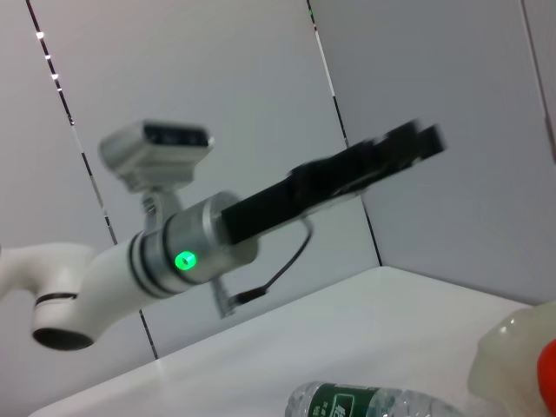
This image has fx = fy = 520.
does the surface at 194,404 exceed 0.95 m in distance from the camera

No.

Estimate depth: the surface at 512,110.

54.6 cm.

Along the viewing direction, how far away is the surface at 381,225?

87.0 cm.

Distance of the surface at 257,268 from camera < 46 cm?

No.

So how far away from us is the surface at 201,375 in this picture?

69.2 cm.

